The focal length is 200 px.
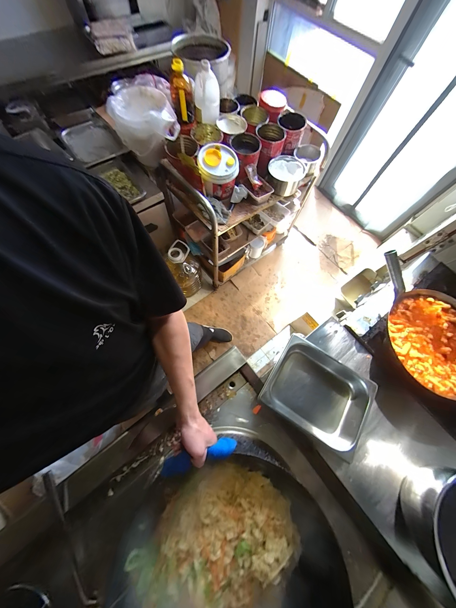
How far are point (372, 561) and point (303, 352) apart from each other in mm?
654

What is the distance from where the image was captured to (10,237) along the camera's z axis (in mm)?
147

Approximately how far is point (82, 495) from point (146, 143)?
1402 millimetres

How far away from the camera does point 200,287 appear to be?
185.6 cm

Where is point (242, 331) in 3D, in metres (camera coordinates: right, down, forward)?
(0.124, 0.239, 1.693)

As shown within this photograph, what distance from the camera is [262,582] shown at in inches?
17.19

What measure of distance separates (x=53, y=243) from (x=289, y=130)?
130.3 cm

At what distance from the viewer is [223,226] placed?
42.00 inches

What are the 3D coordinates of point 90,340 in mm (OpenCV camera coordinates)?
(-153, 40, 218)

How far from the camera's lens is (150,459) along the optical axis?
2.194ft

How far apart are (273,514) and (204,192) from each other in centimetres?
123.7

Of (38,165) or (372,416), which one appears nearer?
(38,165)

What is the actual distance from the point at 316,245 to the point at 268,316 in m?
0.877

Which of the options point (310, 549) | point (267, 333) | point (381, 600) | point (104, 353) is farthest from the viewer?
point (267, 333)

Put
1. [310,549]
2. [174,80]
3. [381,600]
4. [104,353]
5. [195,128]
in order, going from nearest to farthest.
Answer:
[104,353], [310,549], [381,600], [174,80], [195,128]

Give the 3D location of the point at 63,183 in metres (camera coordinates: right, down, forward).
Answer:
(-0.148, -0.108, 0.176)

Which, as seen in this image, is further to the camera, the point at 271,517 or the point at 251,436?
the point at 251,436

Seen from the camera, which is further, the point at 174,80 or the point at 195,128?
the point at 195,128

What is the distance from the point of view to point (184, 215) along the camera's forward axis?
1515 millimetres

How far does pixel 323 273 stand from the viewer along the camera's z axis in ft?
5.995

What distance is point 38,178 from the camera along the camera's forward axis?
16.3cm

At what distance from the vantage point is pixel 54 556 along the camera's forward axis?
2.019 feet

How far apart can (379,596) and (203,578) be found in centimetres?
53.2
